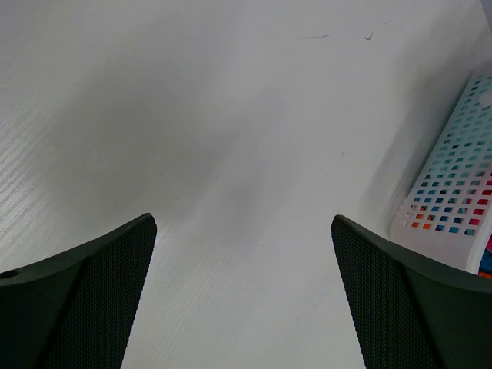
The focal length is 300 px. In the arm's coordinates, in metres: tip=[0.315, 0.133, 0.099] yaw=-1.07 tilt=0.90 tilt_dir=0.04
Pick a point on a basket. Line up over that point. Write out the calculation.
Basket: pixel (443, 221)
Spot straight below the gripper: (187, 199)
Offset right in the image ≈ 0.238 m
Offset up in the image ≈ -0.030 m
Image right, in the arm's axes = (cos(yaw), sin(yaw)) = (cos(-1.07), sin(-1.07)) = (0.480, -0.877)
Image up, in the arm's axes = (-sin(yaw), cos(yaw)) = (0.877, 0.480)
Move = offset right × image right + offset up × image up = 0.238 × (0.480, -0.877) + (-0.030) × (0.877, 0.480) = (0.088, -0.223) m
Goal = tip + move = (0.315, 0.133) + (0.088, -0.223) = (0.403, -0.090) m
Distance to move = √(0.088² + (-0.223)²) = 0.240 m
Lined up before moving (within 0.02 m)? 0.240 ≥ 0.02, so no
